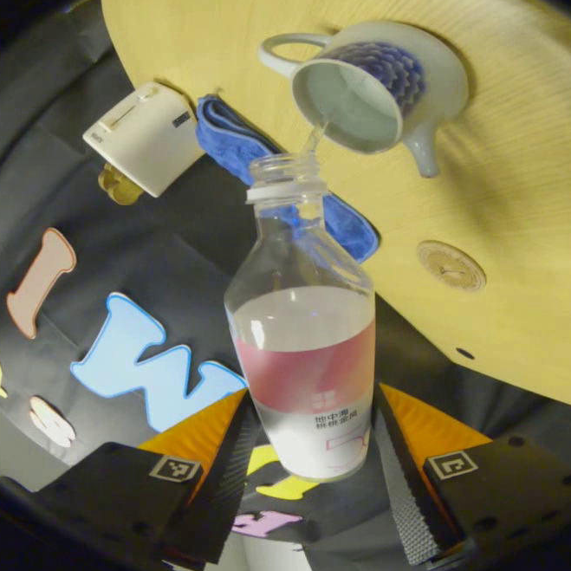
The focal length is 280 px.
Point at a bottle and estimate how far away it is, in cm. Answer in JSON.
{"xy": [300, 295], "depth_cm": 9.5}
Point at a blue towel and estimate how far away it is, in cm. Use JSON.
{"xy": [230, 140], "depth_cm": 32.9}
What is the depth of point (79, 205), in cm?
47.1
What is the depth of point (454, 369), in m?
0.737
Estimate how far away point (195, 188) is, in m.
0.549
